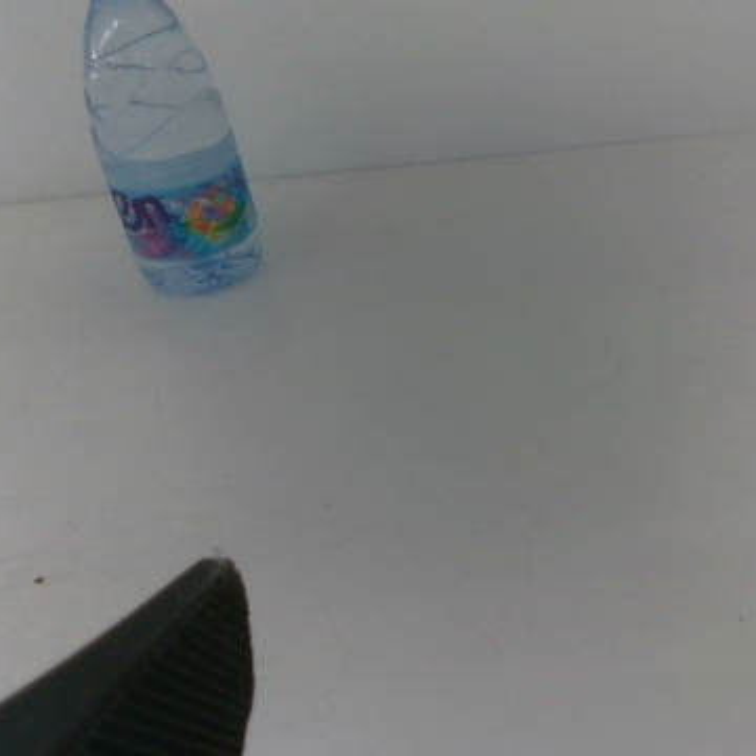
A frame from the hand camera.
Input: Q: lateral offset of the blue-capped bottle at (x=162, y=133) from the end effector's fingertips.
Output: left by 0.160 metres
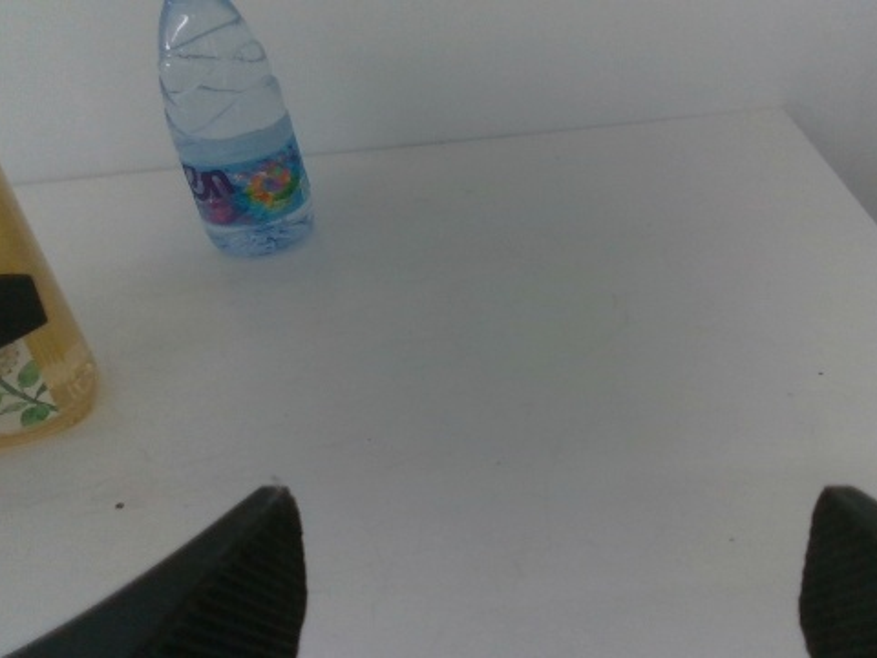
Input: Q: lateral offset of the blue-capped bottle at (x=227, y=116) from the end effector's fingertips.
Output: left by 0.160 metres
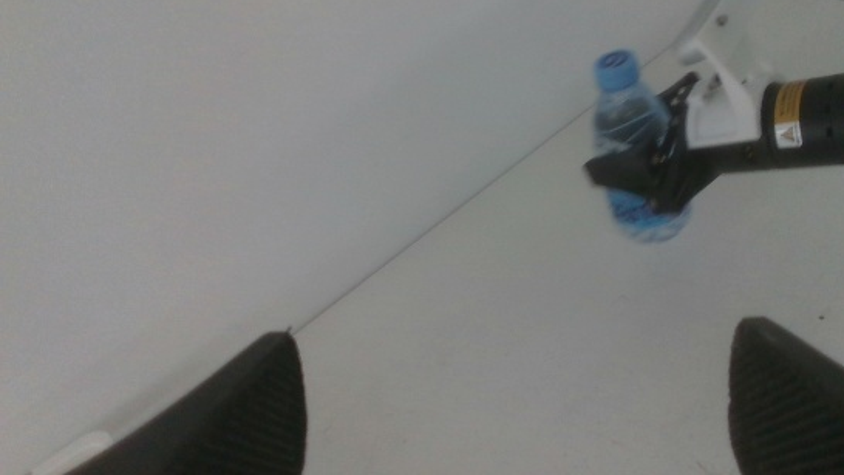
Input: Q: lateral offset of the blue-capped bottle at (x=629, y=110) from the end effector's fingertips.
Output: right by 0.092 metres
